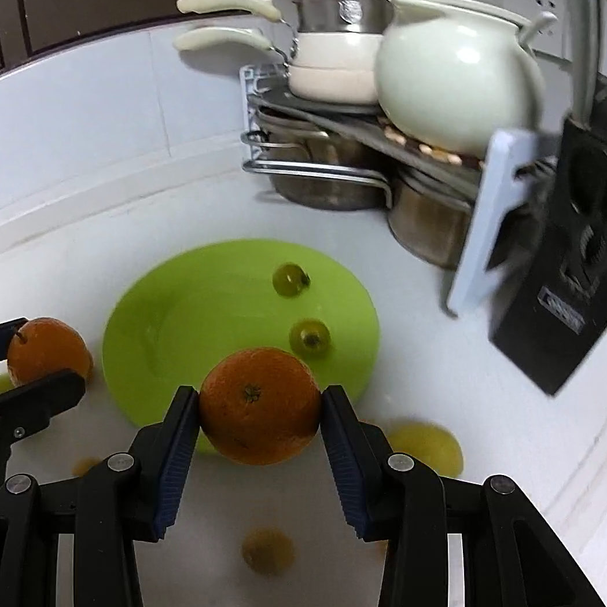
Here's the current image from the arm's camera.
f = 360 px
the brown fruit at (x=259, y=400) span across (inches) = 1.5
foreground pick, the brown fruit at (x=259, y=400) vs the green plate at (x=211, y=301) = brown fruit
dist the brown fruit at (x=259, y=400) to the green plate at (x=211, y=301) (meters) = 0.224
